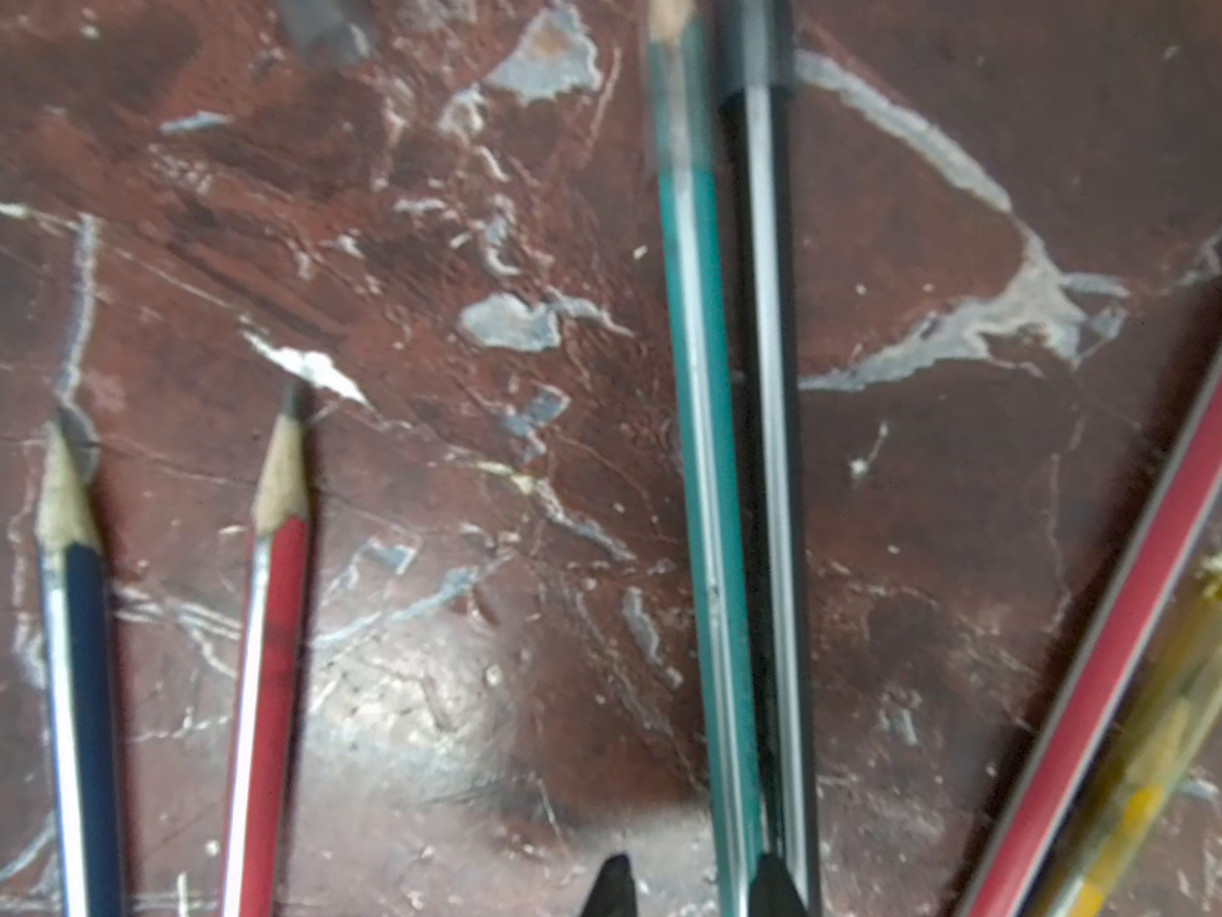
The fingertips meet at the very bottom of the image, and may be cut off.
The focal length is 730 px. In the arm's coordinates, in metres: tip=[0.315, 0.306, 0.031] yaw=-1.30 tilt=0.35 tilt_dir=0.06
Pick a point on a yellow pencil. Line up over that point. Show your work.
Yellow pencil: pixel (1213, 635)
Spot straight below the gripper: (685, 816)
Error right in the picture: about 0.077 m
Error up in the picture: about 0.027 m
Picture right, in the arm's axes = (cos(yaw), sin(yaw)) = (cos(-1.30), sin(-1.30)) = (0.267, -0.964)
Picture up, in the arm's axes = (-sin(yaw), cos(yaw)) = (0.964, 0.267)
Move = error right * picture right + error up * picture up = 0.077 * (0.267, -0.964) + 0.027 * (0.964, 0.267) = (0.047, -0.067) m
Goal = tip + move = (0.315, 0.306) + (0.047, -0.067) = (0.362, 0.239) m
Distance to move = sqrt(0.047^2 + (-0.067)^2) = 0.082 m
Already lined up (within 0.02 m)? 0.082 >= 0.02, so no
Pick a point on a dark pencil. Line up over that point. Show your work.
Dark pencil: pixel (71, 550)
Spot straight below the gripper: (685, 816)
Error right in the picture: about -0.081 m
Error up in the picture: about 0.041 m
Picture right, in the arm's axes = (cos(yaw), sin(yaw)) = (cos(-1.30), sin(-1.30)) = (0.267, -0.964)
Picture up, in the arm's axes = (-sin(yaw), cos(yaw)) = (0.964, 0.267)
Move = error right * picture right + error up * picture up = -0.081 * (0.267, -0.964) + 0.041 * (0.964, 0.267) = (0.018, 0.089) m
Goal = tip + move = (0.315, 0.306) + (0.018, 0.089) = (0.333, 0.395) m
Distance to move = sqrt(0.018^2 + 0.089^2) = 0.091 m
Already lined up (within 0.02 m)? 0.091 >= 0.02, so no
